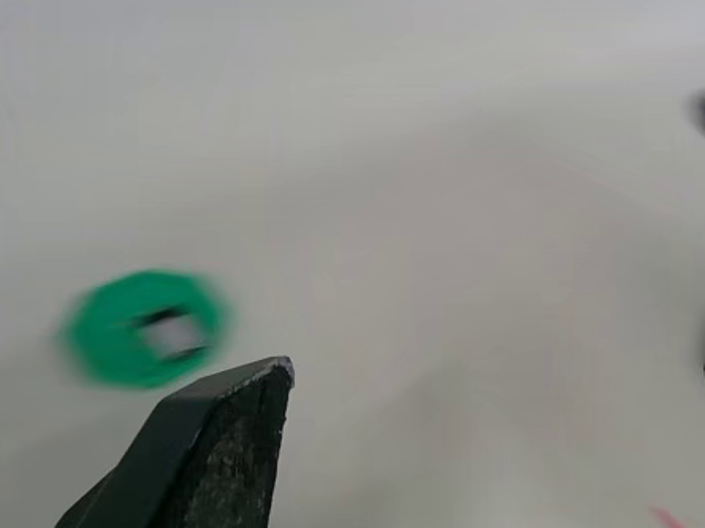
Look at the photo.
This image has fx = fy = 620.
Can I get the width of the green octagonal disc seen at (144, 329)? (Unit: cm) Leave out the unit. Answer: 4.6
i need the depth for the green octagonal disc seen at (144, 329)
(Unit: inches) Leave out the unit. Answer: 7.8
